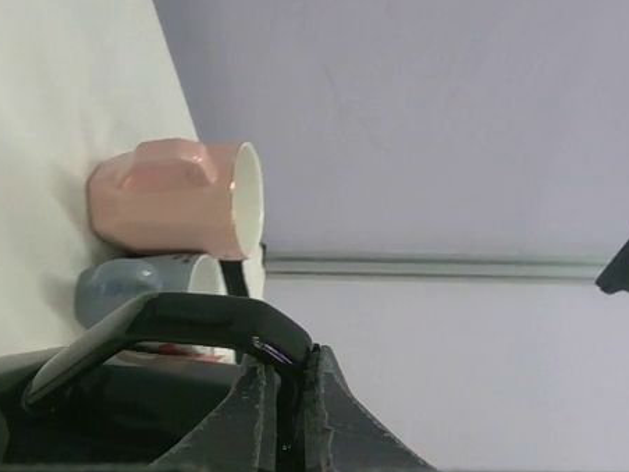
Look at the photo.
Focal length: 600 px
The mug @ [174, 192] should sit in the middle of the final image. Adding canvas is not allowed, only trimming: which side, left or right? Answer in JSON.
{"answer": "right"}
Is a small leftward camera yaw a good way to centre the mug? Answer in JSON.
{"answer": "yes"}
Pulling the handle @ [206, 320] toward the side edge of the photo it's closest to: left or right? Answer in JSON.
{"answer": "left"}
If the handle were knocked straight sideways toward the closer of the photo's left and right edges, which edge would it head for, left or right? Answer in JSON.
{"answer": "left"}
